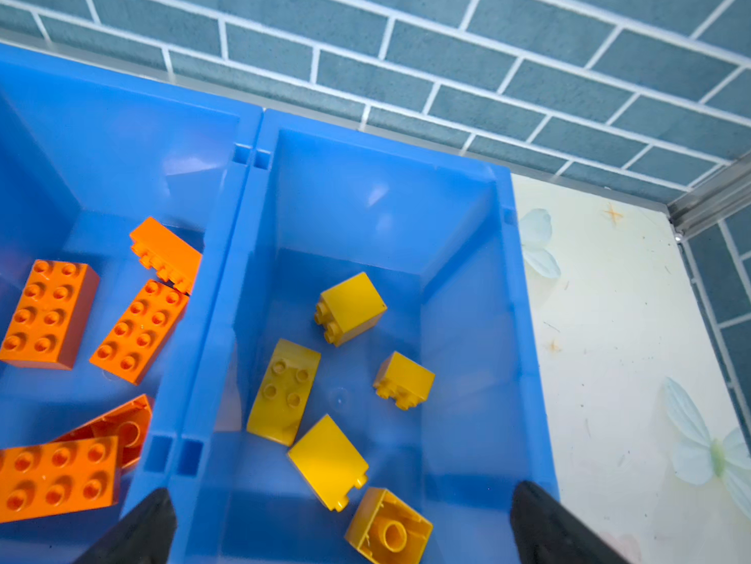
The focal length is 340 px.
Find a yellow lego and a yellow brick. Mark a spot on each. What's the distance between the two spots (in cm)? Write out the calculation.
Yellow lego: at (332, 466), depth ≈ 20.3 cm
Yellow brick: at (288, 381), depth ≈ 23.1 cm
Offset in the image plane ≈ 5.0 cm
Depth offset = 23.1 - 20.3 = 2.8 cm
Straight-line distance = sqrt(offset in the image plane^2 + depth offset^2) = sqrt(5.0^2 + 2.8^2) = 5.7 cm
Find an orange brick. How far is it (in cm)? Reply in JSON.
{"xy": [47, 326], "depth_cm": 21.0}
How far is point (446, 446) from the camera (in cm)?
21.7
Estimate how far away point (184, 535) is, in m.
0.114
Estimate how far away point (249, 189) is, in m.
0.173
